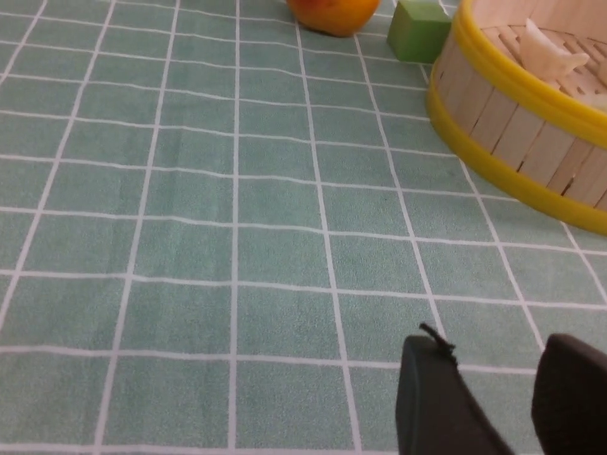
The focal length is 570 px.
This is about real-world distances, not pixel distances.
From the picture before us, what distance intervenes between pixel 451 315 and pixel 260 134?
0.517 feet

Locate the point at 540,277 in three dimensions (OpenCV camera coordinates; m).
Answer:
(0.122, 0.026, 0.304)

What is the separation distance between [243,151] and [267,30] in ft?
0.527

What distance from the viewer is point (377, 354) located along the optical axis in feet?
0.819

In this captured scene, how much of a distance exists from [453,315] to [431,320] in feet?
0.040

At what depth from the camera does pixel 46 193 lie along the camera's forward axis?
282 mm

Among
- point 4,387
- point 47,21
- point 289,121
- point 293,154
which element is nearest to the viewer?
point 4,387

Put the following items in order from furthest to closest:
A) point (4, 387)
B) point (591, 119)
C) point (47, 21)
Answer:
point (47, 21), point (591, 119), point (4, 387)

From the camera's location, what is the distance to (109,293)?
24.6cm

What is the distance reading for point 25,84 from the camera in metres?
0.345

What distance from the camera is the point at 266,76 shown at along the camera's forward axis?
1.312 feet

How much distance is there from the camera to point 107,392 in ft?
0.700

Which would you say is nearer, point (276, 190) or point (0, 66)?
point (276, 190)

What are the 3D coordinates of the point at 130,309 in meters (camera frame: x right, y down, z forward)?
(-0.074, 0.036, 0.241)

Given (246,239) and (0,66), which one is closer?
(246,239)

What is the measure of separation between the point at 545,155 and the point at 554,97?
33mm

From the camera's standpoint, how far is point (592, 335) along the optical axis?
0.281 meters

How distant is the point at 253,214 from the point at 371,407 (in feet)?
0.384

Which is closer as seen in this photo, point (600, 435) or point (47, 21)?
point (600, 435)

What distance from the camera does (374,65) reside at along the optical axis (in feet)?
1.445

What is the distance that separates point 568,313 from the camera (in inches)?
11.39

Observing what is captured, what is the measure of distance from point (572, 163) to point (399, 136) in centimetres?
10.3

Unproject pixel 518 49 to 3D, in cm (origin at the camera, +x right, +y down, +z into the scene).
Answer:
(15.9, -13.2, 43.9)
